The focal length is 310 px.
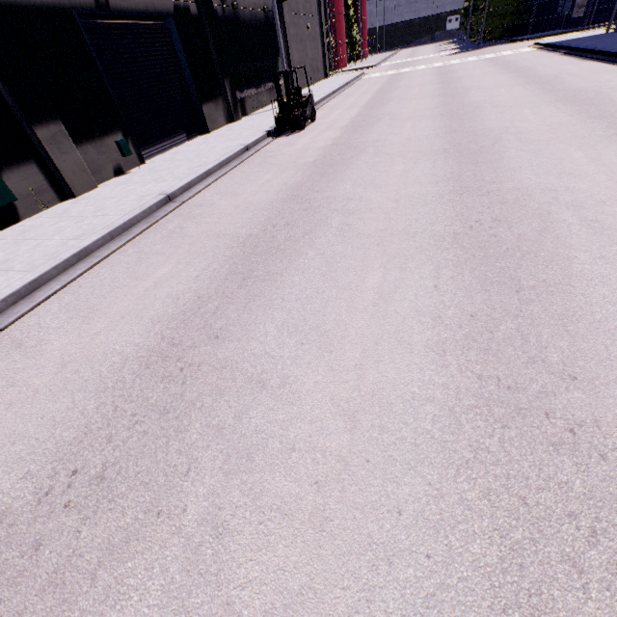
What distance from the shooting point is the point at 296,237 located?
19.0 ft

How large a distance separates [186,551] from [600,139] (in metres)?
10.9

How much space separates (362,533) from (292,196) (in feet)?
22.8

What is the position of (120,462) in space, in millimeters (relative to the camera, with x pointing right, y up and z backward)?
(-1718, -1409, -2826)

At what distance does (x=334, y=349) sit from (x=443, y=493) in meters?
1.67

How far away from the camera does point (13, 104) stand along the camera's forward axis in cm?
811

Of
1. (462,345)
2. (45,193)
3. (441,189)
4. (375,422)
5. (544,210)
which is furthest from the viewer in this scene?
(45,193)

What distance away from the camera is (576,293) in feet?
11.7

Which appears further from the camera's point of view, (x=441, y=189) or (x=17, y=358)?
(x=441, y=189)

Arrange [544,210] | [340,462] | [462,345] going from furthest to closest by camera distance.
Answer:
[544,210]
[462,345]
[340,462]

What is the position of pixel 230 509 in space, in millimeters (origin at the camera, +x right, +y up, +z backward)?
(-598, -1550, -2379)

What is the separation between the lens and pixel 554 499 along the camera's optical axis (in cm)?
211

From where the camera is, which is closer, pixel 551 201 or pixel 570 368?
pixel 570 368

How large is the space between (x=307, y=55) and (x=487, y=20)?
26.2 metres

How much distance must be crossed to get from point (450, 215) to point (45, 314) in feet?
23.2

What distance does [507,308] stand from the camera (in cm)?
356

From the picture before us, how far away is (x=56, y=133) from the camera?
29.6 ft

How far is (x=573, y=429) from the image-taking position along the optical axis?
2.44 m

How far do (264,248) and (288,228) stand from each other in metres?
0.79

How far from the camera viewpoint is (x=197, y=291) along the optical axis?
487 centimetres

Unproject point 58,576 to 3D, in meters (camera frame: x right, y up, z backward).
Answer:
(-1.80, -1.93, -2.21)

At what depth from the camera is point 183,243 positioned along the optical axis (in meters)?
6.38

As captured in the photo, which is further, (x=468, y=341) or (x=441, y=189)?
(x=441, y=189)
